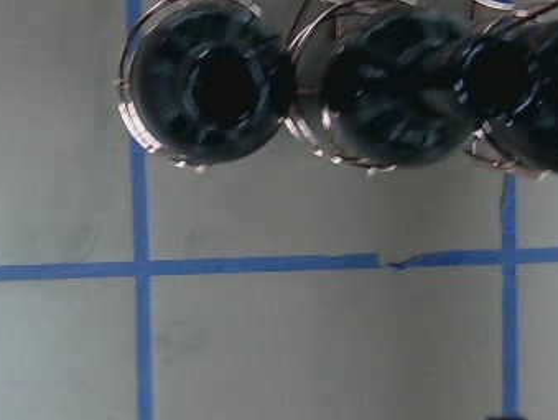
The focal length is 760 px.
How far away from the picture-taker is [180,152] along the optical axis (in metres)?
0.34

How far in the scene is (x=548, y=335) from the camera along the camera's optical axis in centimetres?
52.4

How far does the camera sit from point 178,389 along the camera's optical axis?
1.652 feet

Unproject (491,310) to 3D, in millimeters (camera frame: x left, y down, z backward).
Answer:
(-137, 64, -518)

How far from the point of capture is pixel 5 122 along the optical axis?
0.47 m

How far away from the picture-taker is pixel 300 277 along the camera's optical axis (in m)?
0.50

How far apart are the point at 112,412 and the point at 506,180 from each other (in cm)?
29.7

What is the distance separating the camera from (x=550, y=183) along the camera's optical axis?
513mm

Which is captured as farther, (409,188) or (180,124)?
(409,188)

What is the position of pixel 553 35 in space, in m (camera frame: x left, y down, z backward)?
(-0.121, -0.078, -0.348)

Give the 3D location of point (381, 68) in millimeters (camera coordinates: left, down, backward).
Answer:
(-43, -59, -321)

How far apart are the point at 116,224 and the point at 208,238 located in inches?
2.38

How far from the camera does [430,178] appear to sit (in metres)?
0.50

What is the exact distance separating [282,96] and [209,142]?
1.48 inches

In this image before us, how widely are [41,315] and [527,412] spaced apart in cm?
32.3

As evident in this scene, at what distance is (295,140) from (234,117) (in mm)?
254

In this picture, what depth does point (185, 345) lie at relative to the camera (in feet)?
1.64

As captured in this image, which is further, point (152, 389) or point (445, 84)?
point (152, 389)

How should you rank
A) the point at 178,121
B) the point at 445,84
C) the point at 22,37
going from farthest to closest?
the point at 22,37, the point at 178,121, the point at 445,84

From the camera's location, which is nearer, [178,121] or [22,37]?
[178,121]

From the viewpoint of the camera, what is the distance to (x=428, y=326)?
20.29 inches

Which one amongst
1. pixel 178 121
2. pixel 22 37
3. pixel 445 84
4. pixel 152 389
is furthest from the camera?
pixel 152 389

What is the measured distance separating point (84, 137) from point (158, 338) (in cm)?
13.9
